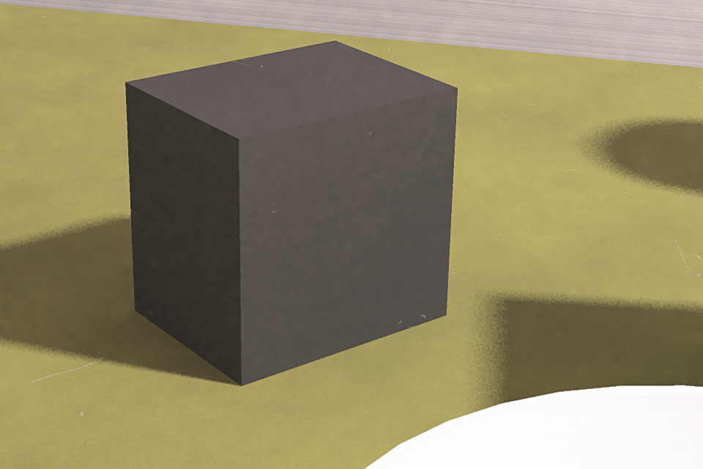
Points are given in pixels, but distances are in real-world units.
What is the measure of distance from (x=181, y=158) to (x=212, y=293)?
0.112 feet

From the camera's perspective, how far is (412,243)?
1.289 ft

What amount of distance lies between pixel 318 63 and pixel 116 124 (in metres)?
0.164

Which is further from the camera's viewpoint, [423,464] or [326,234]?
[326,234]

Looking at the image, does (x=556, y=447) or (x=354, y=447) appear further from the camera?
(x=354, y=447)

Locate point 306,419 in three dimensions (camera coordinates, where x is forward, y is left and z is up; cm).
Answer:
(35.8, 1.1, -4.4)

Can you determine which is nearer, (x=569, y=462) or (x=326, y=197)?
(x=569, y=462)

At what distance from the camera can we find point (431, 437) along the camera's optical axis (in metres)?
0.282

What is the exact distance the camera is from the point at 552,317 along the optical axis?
0.410m

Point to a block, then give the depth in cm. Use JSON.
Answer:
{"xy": [290, 204], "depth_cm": 36.3}

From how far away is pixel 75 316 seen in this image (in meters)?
0.405

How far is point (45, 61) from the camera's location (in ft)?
2.017

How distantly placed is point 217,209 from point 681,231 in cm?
17.0

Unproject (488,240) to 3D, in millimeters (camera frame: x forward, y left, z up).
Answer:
(457, -41, -2)

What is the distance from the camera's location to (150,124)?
37.8cm

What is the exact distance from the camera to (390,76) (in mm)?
392

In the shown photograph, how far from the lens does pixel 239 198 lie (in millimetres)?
353

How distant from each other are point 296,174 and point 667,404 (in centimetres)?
10.9
